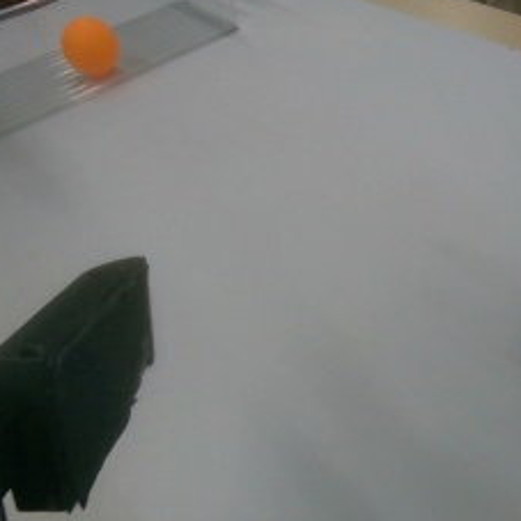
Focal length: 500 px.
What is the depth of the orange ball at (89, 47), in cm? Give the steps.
Physical size: about 3.7 cm
Edges: (72, 65), (110, 28)
Size in pixels = sqrt((110 - 72)^2 + (65 - 28)^2) = 53 px
Distance = focal length * physical size / size in pixels = 500 * 3.7 / 53 = 34.9 cm
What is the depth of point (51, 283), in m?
0.249
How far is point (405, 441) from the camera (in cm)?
18.5
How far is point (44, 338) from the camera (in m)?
0.067
